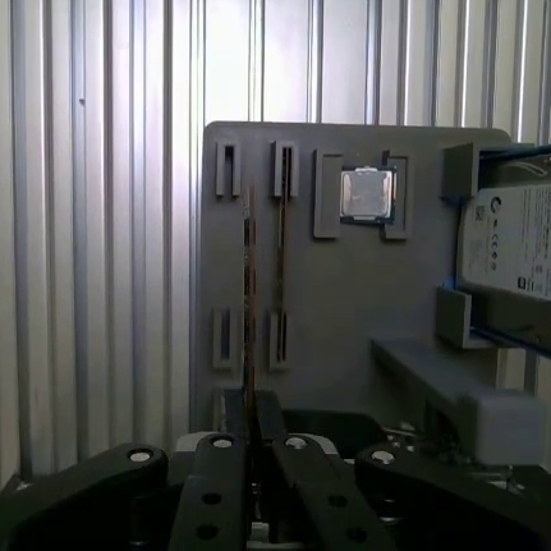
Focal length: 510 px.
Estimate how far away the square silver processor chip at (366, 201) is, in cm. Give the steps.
True size ≈ 3.4 cm
Endpoints: (366, 220), (368, 168)
Size in pixels = √((368 - 366)² + (220 - 168)²) = 52 px
Depth = focal length × true size / size in pixels = 510 × 3.4 / 52 = 33.3 cm
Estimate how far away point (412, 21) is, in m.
0.333
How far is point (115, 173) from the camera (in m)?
0.337
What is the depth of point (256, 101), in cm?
33.5
